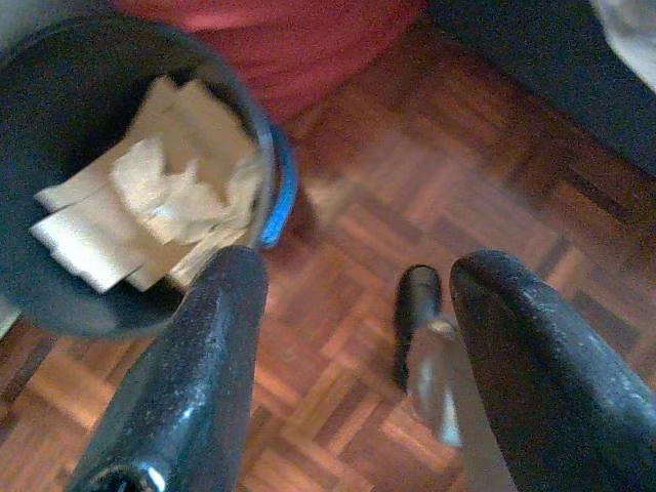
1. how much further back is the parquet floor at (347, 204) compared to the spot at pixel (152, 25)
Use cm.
27.9 cm
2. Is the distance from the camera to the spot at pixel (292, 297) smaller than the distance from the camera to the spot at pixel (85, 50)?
no
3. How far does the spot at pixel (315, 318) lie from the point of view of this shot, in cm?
65.3 cm
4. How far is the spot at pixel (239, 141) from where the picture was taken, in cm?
45.4 cm
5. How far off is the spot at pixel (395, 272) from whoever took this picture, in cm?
65.5 cm
